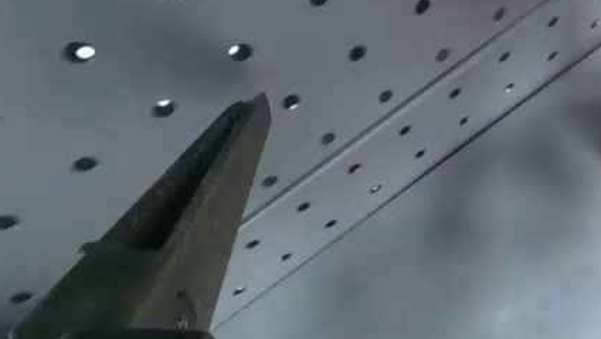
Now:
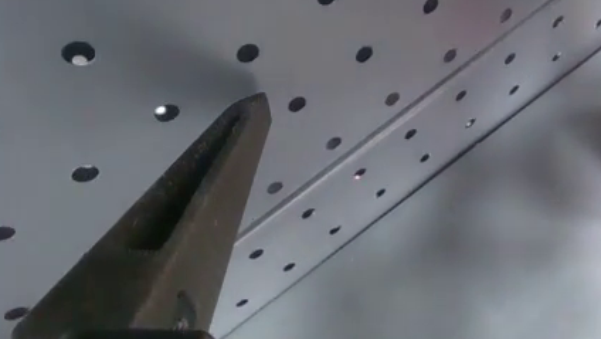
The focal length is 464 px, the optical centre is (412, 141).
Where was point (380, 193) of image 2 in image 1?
[376, 188]
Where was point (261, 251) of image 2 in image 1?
[257, 242]
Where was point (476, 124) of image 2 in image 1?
[471, 121]
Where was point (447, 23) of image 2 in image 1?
[439, 23]
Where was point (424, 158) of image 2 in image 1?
[420, 153]
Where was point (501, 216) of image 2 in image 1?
[494, 211]
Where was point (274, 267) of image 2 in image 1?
[270, 257]
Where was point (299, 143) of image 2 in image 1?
[295, 139]
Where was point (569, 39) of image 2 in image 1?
[565, 37]
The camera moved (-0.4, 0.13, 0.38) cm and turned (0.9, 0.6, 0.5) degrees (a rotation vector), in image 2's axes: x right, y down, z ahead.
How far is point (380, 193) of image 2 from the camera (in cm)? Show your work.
In image 1: (376, 188)
Lens distortion: small
Without the rotation = (376, 188) rotated by (-0.9, -0.6, -0.5) degrees = (371, 196)
Parallax in x = 371 - 380 = -9 px, too small to triangulate
Estimated depth ~ 20.1 cm
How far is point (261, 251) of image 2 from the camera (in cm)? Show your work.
In image 1: (257, 242)
Lens distortion: small
Without the rotation = (257, 242) rotated by (-0.9, -0.6, -0.5) degrees = (252, 251)
Parallax in x = 252 - 261 = -9 px, too small to triangulate
Estimated depth ~ 17.8 cm
